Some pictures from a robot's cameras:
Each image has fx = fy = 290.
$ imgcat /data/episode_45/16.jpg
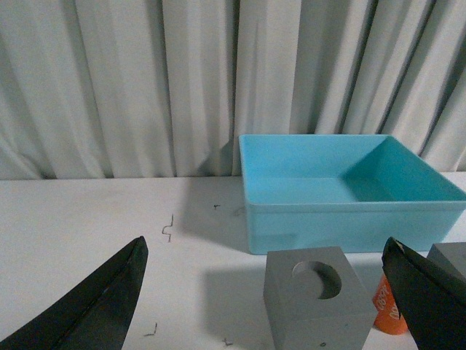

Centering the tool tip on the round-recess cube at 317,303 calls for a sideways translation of 7.3 centimeters right.
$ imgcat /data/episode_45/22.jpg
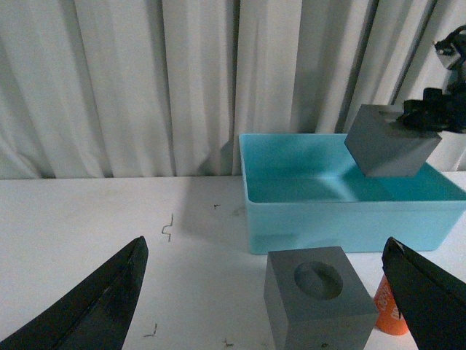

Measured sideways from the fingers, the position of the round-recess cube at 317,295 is 7.9 centimeters right.
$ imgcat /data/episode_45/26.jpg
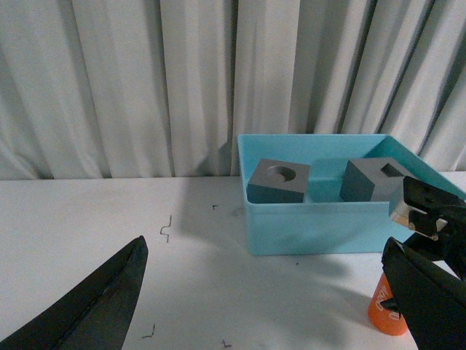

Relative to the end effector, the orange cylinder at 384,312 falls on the right.
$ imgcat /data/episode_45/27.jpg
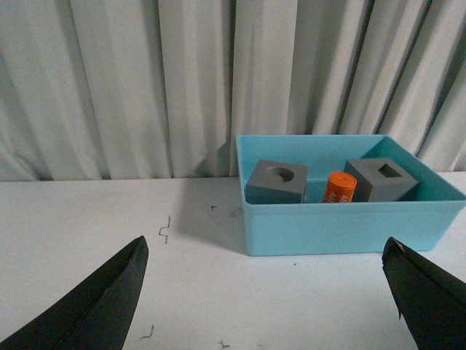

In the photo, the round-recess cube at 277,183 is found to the right of the gripper.
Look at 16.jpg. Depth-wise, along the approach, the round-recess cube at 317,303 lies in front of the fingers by 10.5 centimeters.
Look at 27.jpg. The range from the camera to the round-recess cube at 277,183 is 46.4 centimeters.
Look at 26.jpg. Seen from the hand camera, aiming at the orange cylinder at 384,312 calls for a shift down.
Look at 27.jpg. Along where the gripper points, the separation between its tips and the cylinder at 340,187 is 30.1 centimeters.
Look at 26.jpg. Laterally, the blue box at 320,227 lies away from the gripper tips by 11.4 centimeters right.
